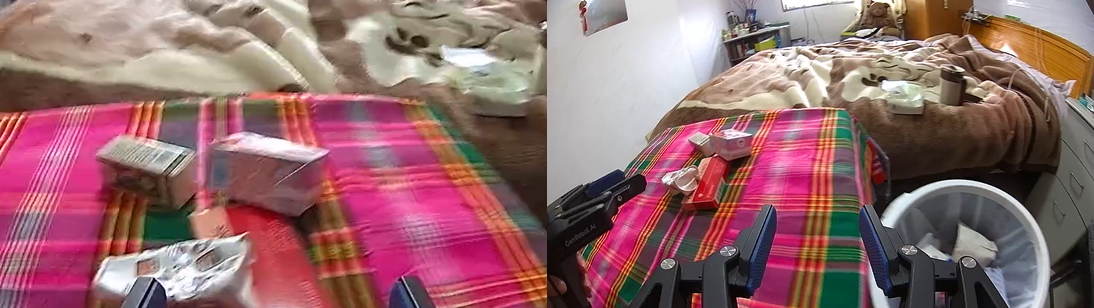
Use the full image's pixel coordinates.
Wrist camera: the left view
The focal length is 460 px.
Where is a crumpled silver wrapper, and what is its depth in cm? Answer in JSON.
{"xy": [182, 274], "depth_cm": 22.1}
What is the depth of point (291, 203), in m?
0.29
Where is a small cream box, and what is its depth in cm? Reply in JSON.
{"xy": [145, 166], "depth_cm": 30.6}
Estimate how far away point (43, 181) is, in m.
0.33
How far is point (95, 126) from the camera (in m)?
0.40
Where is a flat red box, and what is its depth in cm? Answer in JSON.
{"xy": [286, 278], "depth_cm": 24.7}
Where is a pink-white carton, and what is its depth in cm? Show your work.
Position in the image: (268, 170)
Opposite edges: (205, 159), (318, 186)
Size in pixels = sqrt((318 - 205)^2 + (186 - 159)^2) = 116 px
Physical size: about 7.6 cm
Distance from the camera = focal length * physical size / size in pixels = 460 * 7.6 / 116 = 30.1 cm
